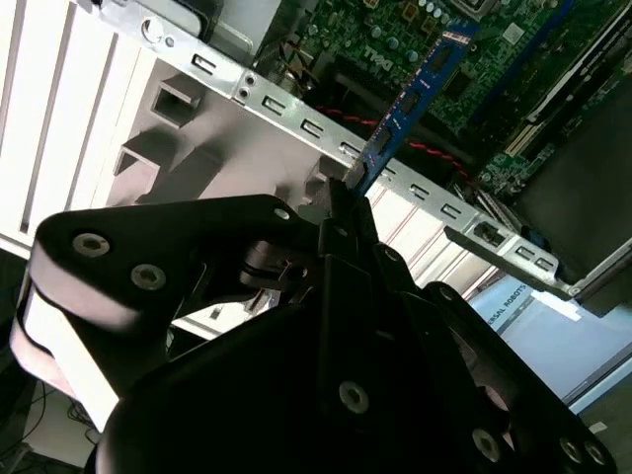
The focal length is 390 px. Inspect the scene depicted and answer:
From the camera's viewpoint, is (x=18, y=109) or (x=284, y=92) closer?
(x=284, y=92)

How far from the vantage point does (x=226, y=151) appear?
376 mm

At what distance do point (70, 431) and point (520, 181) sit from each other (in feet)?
7.473

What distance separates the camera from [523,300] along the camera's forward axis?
16.24 inches

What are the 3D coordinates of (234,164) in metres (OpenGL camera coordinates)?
(-0.078, 0.069, -0.381)

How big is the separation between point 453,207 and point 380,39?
0.175 meters

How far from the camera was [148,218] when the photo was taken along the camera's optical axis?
0.087 metres

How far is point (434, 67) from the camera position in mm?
135

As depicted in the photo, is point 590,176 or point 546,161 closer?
point 590,176

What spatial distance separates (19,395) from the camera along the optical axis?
5.905ft

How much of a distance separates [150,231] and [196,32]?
13.5cm

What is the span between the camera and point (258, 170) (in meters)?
0.383

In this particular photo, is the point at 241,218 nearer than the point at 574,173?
Yes

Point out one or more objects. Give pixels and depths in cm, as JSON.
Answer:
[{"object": "motherboard", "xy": [395, 34], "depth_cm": 31.0}]

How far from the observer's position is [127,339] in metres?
0.070

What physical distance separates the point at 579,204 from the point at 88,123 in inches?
17.13

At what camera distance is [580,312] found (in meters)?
0.423

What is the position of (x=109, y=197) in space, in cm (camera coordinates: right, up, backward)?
(-21.6, 3.8, -40.8)
